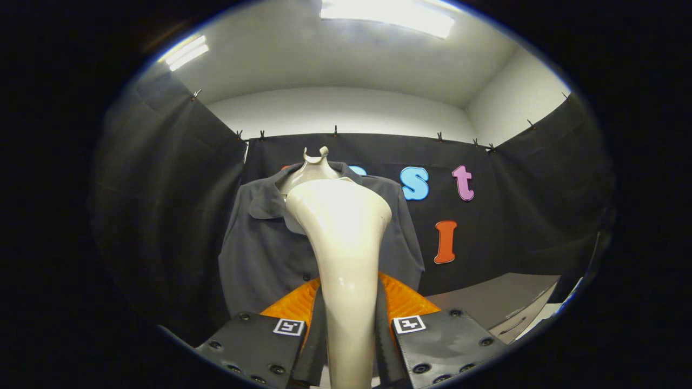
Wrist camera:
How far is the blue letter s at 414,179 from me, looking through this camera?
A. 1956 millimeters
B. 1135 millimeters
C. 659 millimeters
B. 1135 millimeters
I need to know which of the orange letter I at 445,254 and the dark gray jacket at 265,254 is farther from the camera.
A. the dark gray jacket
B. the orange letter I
B. the orange letter I
